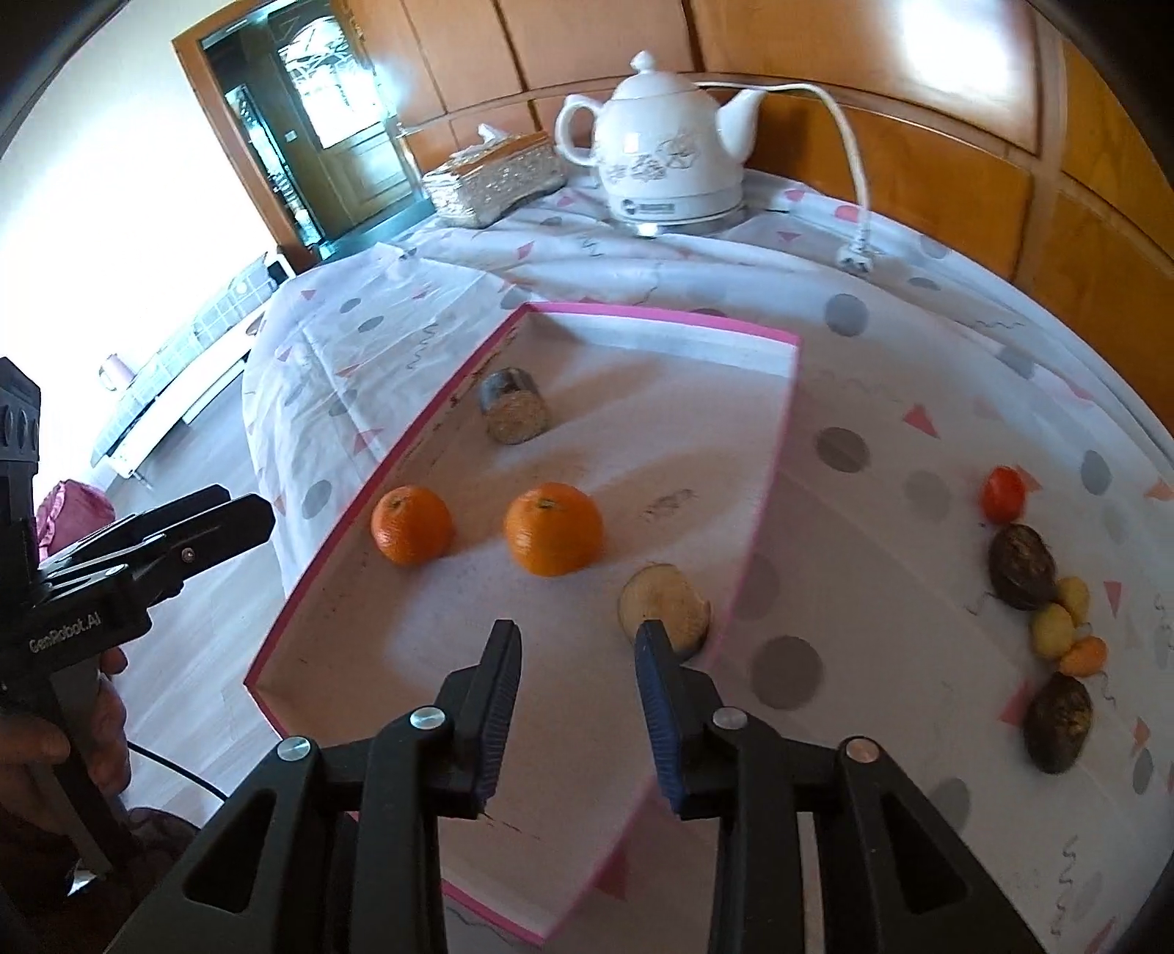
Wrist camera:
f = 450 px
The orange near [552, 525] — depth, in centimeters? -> The range from the camera to the orange near [552, 525] is 17.8cm.
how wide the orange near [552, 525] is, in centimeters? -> The estimated width of the orange near [552, 525] is 4.0cm.
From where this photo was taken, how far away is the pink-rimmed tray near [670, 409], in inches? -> The camera is separated from the pink-rimmed tray near [670, 409] by 9.5in.
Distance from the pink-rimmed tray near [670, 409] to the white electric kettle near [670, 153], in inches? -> The pink-rimmed tray near [670, 409] lies at a distance from the white electric kettle near [670, 153] of about 10.7in.
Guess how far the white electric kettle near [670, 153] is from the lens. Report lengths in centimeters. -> The estimated depth of the white electric kettle near [670, 153] from the camera is 30.3cm.
